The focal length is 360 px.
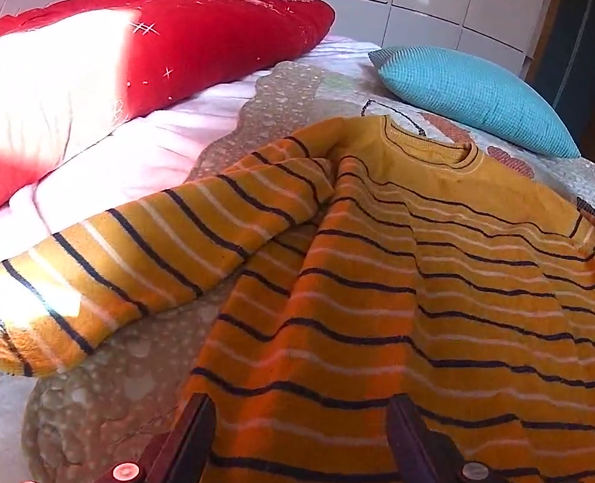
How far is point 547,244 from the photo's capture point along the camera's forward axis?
33.7 centimetres

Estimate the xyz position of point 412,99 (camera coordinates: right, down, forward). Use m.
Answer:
(0.205, -0.266, 0.599)

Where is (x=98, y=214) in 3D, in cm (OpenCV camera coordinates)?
(-14.1, -2.5, 23.0)

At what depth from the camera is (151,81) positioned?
41.0 cm

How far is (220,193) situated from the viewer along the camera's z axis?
269mm

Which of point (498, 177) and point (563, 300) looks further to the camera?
point (498, 177)

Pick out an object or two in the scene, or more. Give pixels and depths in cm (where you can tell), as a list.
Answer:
- red duvet (13, 112)
- yellow striped sweater (423, 294): 24.5 cm
- quilted bedspread (94, 417): 14.7 cm

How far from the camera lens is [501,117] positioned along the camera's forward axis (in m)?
0.570

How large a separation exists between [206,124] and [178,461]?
445 mm

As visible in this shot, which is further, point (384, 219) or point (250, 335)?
point (384, 219)

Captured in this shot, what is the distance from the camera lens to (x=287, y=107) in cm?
51.1

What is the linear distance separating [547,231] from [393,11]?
1.892 meters

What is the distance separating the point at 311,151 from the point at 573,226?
0.342 metres

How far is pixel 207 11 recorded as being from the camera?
49.1cm

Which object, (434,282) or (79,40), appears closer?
(434,282)

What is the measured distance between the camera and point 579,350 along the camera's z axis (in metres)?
0.221

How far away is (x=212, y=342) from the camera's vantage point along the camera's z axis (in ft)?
0.623

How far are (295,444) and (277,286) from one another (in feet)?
0.368
